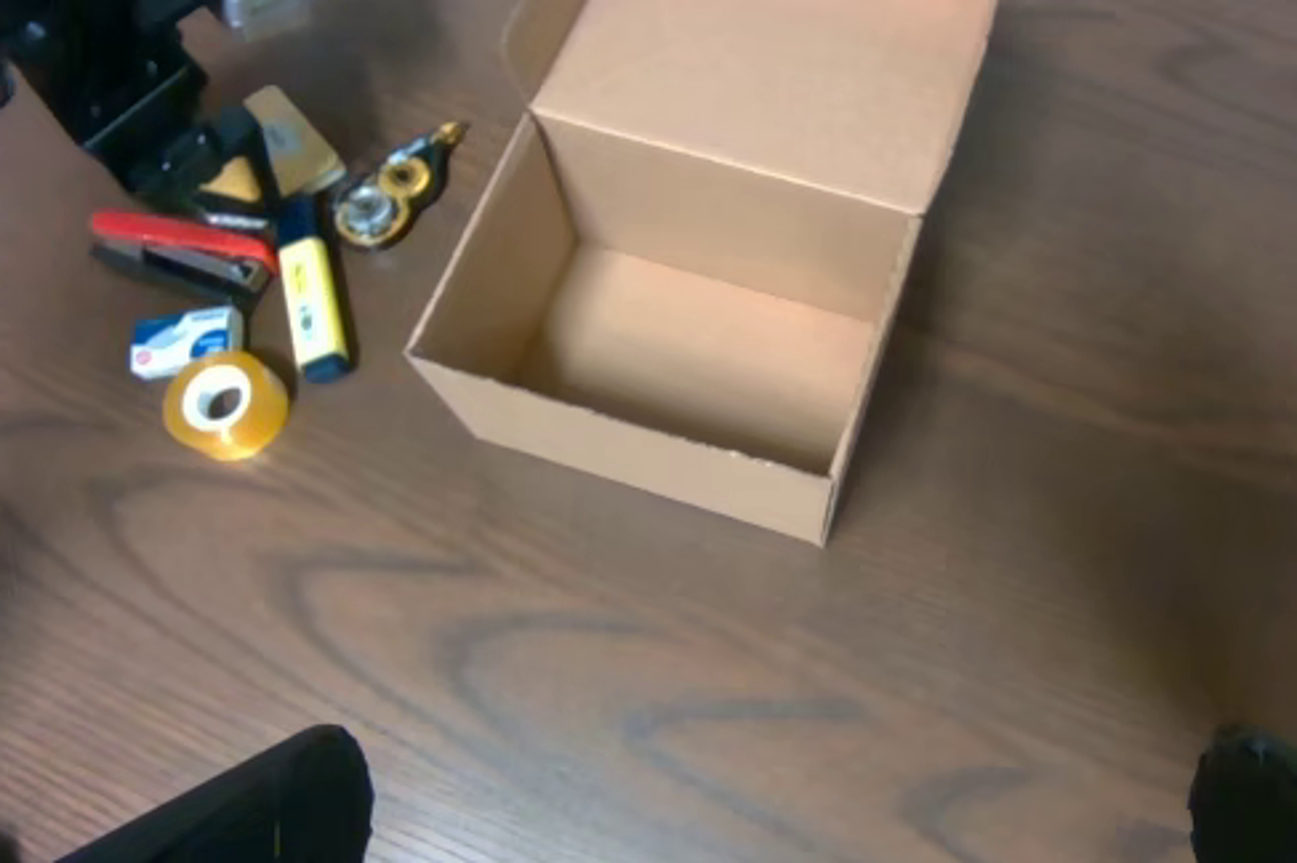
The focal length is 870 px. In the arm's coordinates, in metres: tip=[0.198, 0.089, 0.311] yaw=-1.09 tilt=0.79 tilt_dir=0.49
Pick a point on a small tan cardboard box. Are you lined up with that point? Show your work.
Small tan cardboard box: at (648, 344)
Where the gripper would land, going straight down: (778, 801)
Error right in the picture: about -0.072 m
Error up in the picture: about 0.234 m
Picture right, in the arm's axes = (cos(yaw), sin(yaw)) = (cos(-1.09), sin(-1.09)) = (0.462, -0.887)
Picture up, in the arm's axes = (-sin(yaw), cos(yaw)) = (0.887, 0.462)
Move = error right * picture right + error up * picture up = -0.072 * (0.462, -0.887) + 0.234 * (0.887, 0.462) = (0.174, 0.172) m
New position = tip + move = (0.198, 0.089) + (0.174, 0.172) = (0.372, 0.261) m
Distance to move = sqrt(0.174^2 + 0.172^2) = 0.245 m
Lined up (within 0.02 m)? 0.245 >= 0.02, so no
